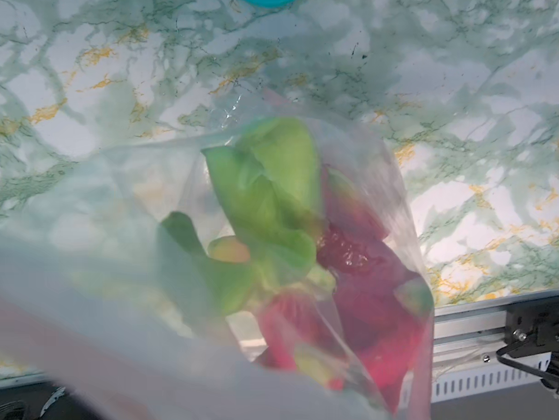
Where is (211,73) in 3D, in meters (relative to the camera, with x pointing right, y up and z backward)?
(-0.062, 0.120, -0.292)

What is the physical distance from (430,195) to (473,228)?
71 mm

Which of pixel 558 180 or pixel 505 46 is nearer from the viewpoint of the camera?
pixel 505 46

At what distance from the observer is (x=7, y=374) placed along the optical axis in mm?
340

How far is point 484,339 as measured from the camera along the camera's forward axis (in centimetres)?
39.3

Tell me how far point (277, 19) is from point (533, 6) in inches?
10.53

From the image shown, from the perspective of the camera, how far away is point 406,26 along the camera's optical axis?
29.9 centimetres

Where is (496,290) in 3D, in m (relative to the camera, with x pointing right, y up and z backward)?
(0.275, -0.095, -0.379)

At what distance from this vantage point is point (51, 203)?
302mm

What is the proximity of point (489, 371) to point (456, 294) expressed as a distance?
128mm

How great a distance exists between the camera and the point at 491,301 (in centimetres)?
38.2

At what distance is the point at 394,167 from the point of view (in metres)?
0.330

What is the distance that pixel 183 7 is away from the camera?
10.95 inches

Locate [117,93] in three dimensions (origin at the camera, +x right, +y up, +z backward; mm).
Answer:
(-147, 100, -289)

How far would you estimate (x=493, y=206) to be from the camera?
353 millimetres

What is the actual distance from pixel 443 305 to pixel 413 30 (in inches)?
11.70

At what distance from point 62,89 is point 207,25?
0.139 metres

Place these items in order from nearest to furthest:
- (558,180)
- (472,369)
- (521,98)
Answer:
(521,98), (558,180), (472,369)

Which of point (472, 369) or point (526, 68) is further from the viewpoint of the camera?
point (472, 369)

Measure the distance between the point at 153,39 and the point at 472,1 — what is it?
31.0 centimetres

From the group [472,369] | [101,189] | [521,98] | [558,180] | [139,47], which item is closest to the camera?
[139,47]

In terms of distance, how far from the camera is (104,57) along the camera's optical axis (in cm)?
28.1

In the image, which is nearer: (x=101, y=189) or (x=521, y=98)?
(x=101, y=189)
